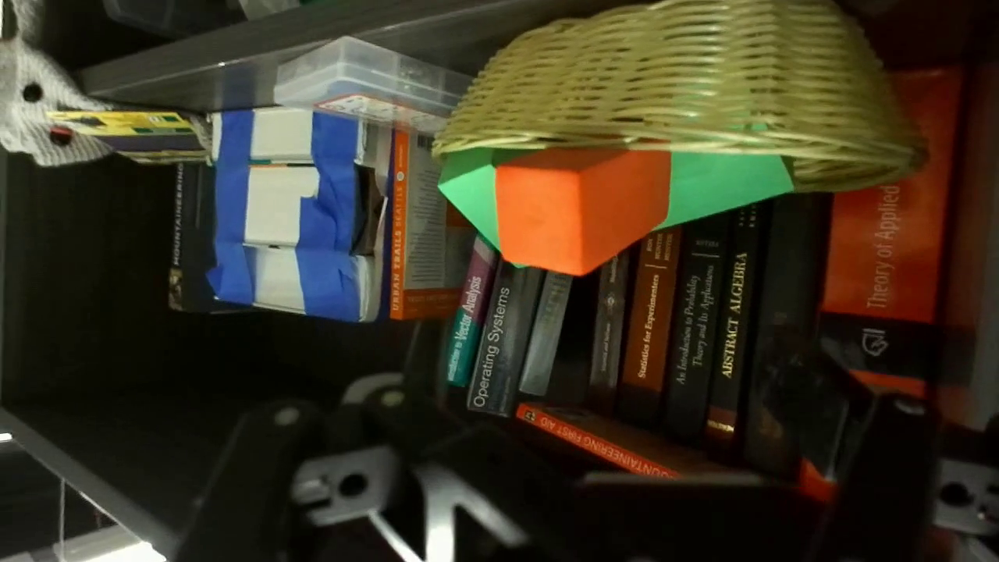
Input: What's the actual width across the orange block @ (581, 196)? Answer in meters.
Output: approx. 0.046 meters
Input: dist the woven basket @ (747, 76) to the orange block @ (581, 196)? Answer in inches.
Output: approx. 3.0 inches
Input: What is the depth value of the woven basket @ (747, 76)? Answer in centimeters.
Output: approx. 20.2 centimeters
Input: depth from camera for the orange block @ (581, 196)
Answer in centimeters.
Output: approx. 18.7 centimeters
